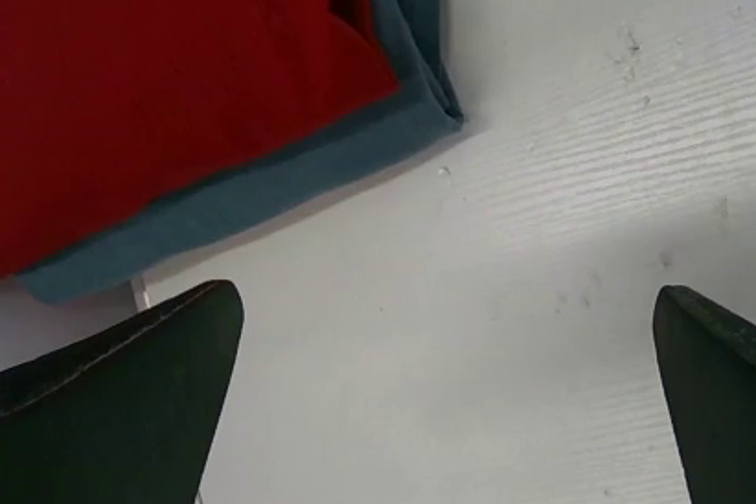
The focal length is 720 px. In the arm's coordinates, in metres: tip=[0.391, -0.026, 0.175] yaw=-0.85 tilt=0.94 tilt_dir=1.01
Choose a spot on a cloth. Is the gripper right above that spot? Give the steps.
Cloth: pixel (162, 28)
Going straight down, the gripper lands at: (602, 256)
Gap right in the picture ~ -0.142 m
Gap up in the picture ~ 0.084 m
Picture right, in the arm's axes = (cos(yaw), sin(yaw)) = (cos(-0.85), sin(-0.85)) = (0.660, -0.751)
Picture up, in the arm's axes = (-sin(yaw), cos(yaw)) = (0.751, 0.660)
Move = gap right * picture right + gap up * picture up = -0.142 * (0.660, -0.751) + 0.084 * (0.751, 0.660) = (-0.031, 0.162) m
Target = tip + move = (0.391, -0.026) + (-0.031, 0.162) = (0.360, 0.136) m
Length of the move = sqrt((-0.031)**2 + 0.162**2) = 0.165 m
Lined up (within 0.02 m)? 0.165 >= 0.02, so no
